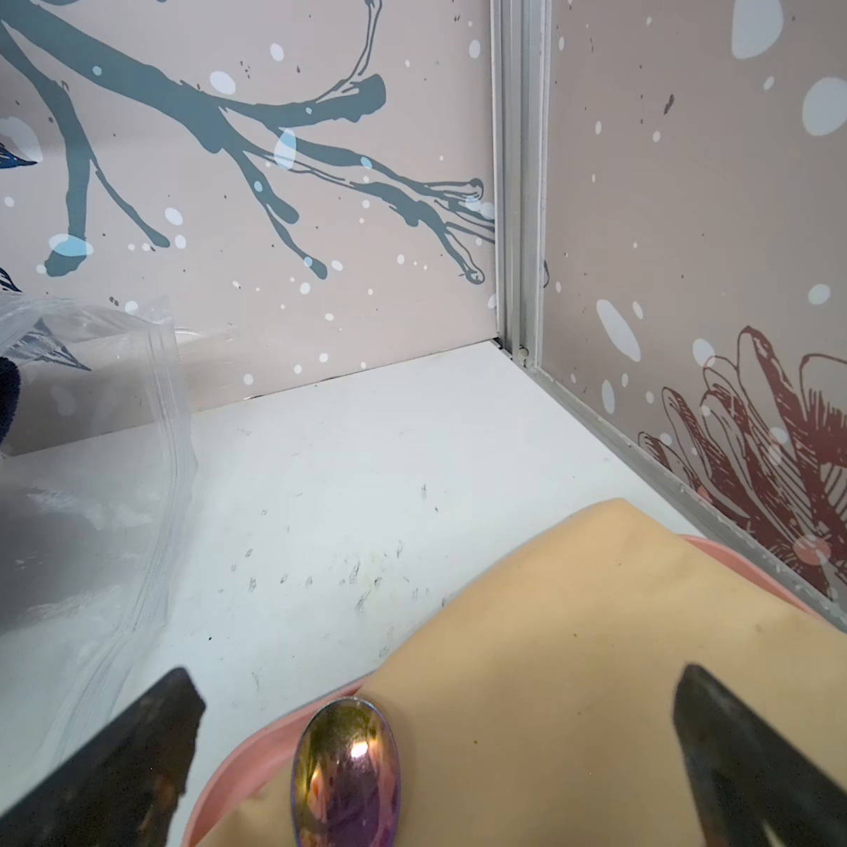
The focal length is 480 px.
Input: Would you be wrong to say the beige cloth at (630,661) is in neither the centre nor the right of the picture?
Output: Yes
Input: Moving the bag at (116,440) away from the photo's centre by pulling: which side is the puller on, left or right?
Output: Left
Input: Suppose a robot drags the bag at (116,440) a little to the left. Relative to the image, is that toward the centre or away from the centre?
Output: Away from the centre
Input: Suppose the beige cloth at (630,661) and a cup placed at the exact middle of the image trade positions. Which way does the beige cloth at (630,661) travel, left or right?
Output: Left
